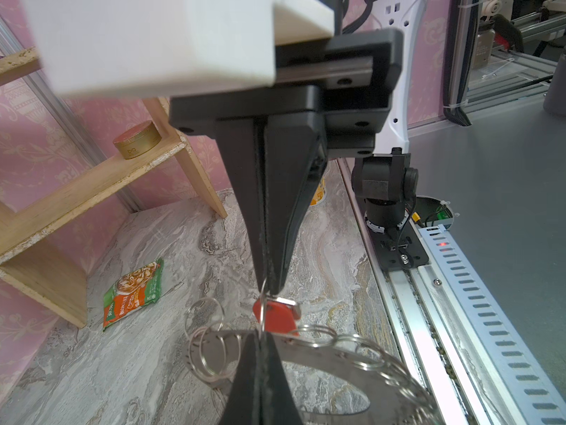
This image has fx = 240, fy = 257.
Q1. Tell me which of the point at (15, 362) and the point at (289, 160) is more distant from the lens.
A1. point at (15, 362)

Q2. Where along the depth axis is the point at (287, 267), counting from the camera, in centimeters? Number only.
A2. 12.2

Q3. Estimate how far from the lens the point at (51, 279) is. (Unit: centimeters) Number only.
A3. 46.9

